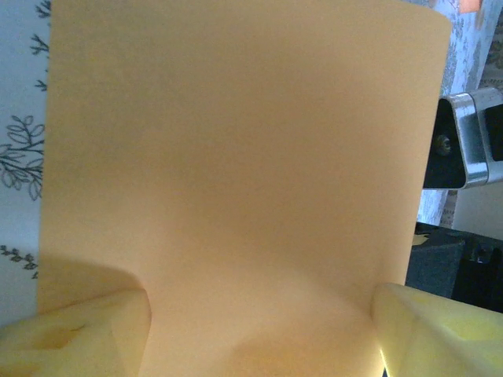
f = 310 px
If air were blown at the fern-printed table cover at pixel <25, 19> from the outside inward toward the photo's middle, which way would the fern-printed table cover at pixel <25, 19> be pushed, left or right?
Answer: right
Viewed in portrait after a clockwise quarter-turn, does the fern-printed table cover at pixel <25, 19> lie toward the bottom or top?
Answer: top
